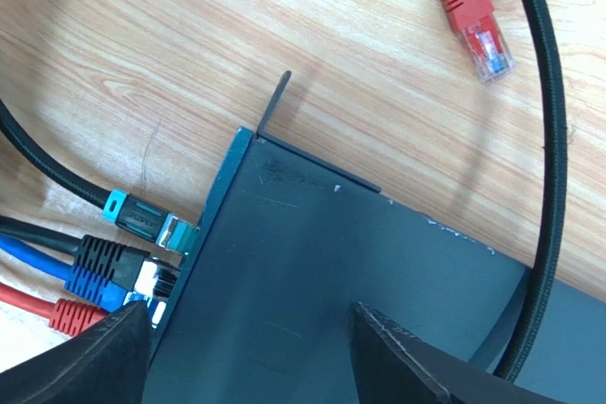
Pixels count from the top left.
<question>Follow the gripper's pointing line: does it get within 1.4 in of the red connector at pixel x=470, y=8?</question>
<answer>No.</answer>
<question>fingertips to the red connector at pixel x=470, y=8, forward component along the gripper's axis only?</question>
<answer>9.6 cm from the fingertips.</answer>
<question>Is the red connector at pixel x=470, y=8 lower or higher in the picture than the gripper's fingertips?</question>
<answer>In the picture, the red connector at pixel x=470, y=8 appears higher than the gripper's fingertips.</answer>
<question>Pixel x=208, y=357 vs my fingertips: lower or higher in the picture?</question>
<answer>In the picture, pixel x=208, y=357 appears lower than the fingertips.</answer>
